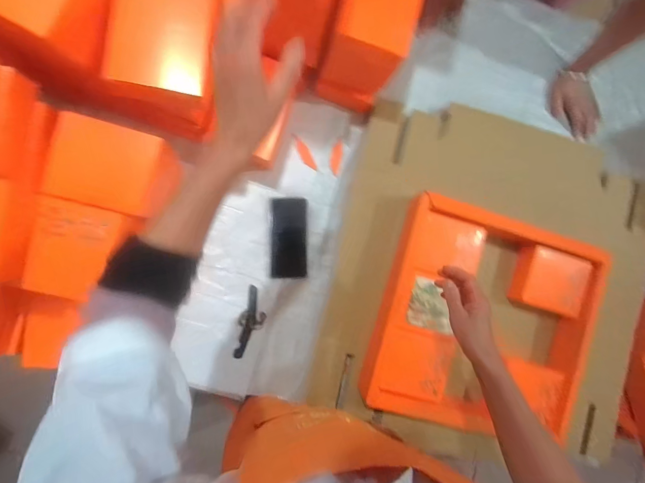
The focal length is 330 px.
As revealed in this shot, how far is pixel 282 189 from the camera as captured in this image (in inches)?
26.35

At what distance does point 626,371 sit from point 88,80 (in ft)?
4.227

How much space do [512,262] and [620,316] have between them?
0.435 m

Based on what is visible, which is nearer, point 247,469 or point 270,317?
point 247,469

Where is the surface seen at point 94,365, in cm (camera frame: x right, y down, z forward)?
(-15.3, 8.4, 22.3)

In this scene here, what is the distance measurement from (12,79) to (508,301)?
899 millimetres

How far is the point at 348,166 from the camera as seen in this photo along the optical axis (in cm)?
69.1

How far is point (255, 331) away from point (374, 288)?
253 millimetres

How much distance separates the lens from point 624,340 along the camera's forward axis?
0.866m

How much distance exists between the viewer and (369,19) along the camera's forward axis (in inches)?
19.79

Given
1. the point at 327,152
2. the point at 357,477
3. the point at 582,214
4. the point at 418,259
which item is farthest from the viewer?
the point at 582,214

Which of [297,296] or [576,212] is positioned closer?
[297,296]

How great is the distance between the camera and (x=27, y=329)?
0.537m

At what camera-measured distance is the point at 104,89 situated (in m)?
0.417

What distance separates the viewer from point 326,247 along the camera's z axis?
0.680 metres

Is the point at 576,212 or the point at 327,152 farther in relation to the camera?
the point at 576,212

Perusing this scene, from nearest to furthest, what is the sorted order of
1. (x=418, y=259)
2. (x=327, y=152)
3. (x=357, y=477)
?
1. (x=357, y=477)
2. (x=418, y=259)
3. (x=327, y=152)

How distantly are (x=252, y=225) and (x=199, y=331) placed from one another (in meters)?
0.231

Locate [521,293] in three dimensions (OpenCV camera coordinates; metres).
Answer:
(0.421, 0.110, 0.702)

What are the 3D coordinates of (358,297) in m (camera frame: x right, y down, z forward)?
(0.071, 0.111, 0.656)

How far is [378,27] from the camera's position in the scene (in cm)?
50.5

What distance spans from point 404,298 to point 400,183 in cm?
22.7

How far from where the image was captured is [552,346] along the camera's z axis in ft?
2.284
